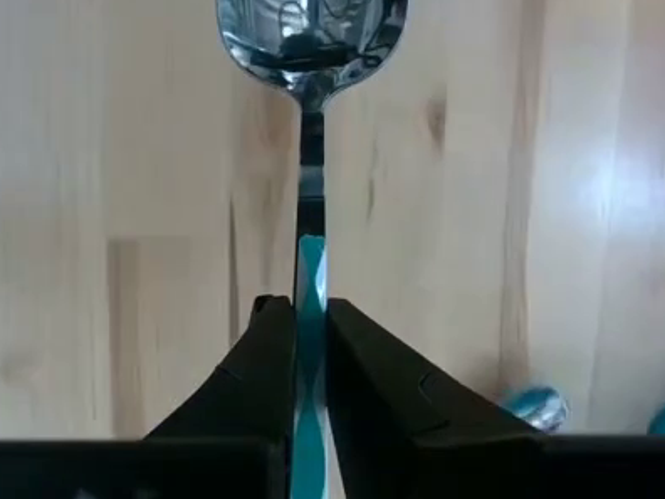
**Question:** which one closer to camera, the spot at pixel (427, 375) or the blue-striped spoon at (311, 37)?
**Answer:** The spot at pixel (427, 375).

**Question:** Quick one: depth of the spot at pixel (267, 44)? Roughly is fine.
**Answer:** ~0.10 m.

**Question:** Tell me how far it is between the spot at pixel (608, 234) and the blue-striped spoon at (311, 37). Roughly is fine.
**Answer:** ~0.21 m.

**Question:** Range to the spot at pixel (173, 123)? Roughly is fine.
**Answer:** ~0.18 m.

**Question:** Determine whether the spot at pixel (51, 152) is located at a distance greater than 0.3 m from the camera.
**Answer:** No.

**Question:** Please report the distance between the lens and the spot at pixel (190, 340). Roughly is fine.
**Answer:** ~0.20 m.

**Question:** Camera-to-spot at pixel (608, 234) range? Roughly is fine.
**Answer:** ~0.26 m.

